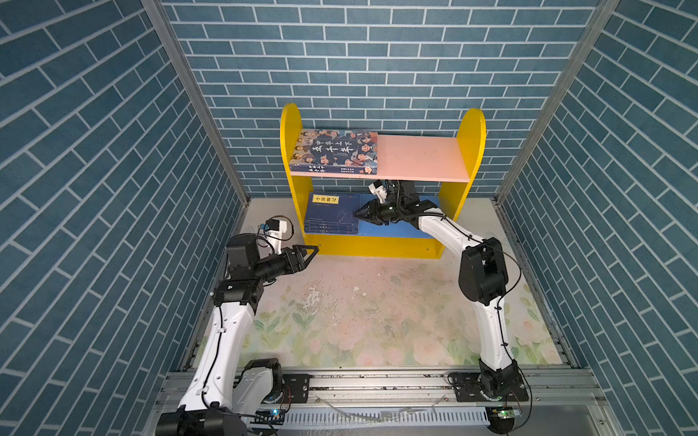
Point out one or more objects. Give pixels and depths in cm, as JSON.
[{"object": "colourful illustrated thick book", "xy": [323, 151], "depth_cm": 75.7}, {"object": "aluminium base rail", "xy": [313, 397], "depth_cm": 74.1}]
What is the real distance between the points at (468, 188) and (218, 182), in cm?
93.9
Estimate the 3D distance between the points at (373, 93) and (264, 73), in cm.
36.1
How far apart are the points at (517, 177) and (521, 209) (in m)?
0.145
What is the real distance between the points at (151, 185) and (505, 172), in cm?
129.8
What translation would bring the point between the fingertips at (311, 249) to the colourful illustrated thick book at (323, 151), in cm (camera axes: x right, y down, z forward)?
3.6, -27.9, -0.3
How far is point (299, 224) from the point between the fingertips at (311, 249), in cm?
18.1
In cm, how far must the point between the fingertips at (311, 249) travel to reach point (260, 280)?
19.0
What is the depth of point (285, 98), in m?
0.931
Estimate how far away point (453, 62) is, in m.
0.843
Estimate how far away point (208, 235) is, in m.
0.998
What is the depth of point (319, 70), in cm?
85.7
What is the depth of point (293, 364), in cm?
80.0
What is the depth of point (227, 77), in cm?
87.8
